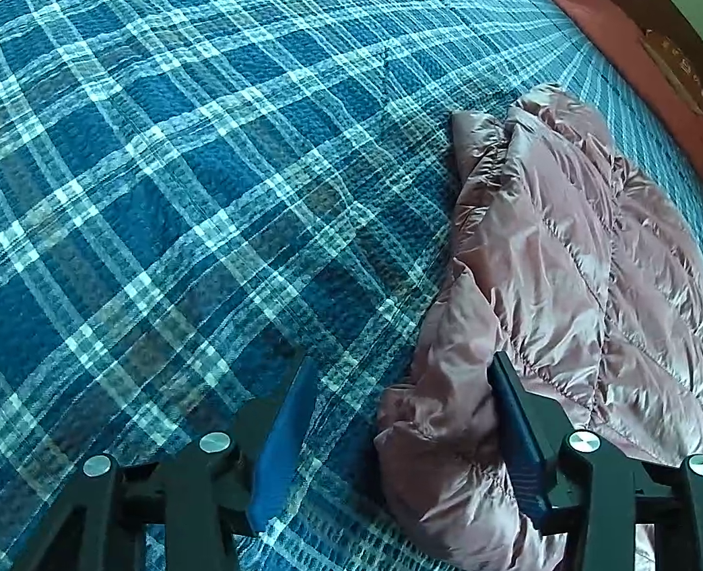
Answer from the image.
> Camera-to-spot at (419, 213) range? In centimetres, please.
19.7 centimetres
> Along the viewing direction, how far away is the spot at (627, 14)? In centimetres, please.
117.3 centimetres
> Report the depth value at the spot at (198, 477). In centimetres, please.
6.8 centimetres
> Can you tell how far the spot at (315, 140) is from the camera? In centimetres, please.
18.3 centimetres
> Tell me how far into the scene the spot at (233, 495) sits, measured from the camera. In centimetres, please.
6.7 centimetres
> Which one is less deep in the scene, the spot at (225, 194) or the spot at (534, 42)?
the spot at (225, 194)
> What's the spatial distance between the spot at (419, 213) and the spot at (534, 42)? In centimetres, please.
46.5 centimetres
